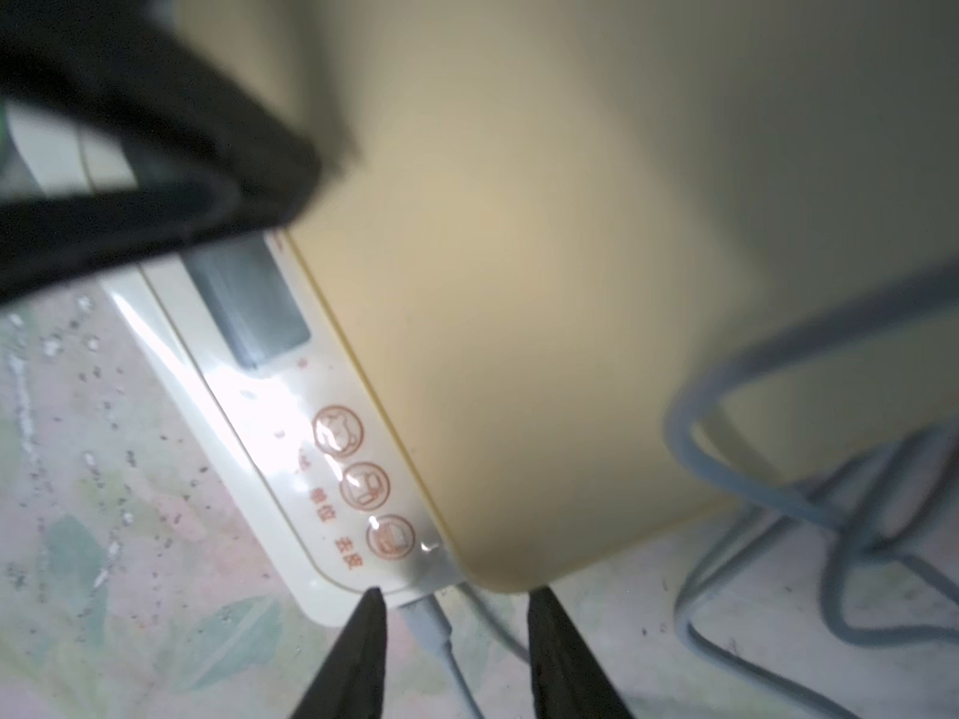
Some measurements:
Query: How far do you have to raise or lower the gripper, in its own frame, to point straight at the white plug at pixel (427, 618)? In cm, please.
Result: 4.1 cm down.
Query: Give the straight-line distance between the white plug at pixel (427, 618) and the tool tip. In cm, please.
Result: 4.8 cm.
